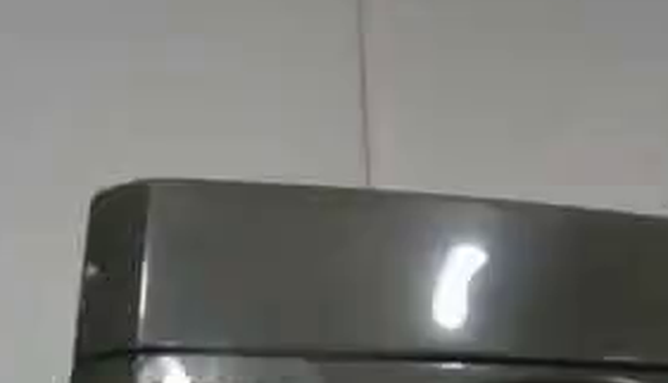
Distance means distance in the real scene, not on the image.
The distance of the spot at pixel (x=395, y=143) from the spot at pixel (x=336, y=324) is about 44.9 in.
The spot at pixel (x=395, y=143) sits 64.9 in from the camera.
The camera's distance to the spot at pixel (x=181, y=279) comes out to 20.9 in.
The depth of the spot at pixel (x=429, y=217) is 23.3 in.
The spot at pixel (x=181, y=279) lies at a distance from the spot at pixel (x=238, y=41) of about 47.9 in.
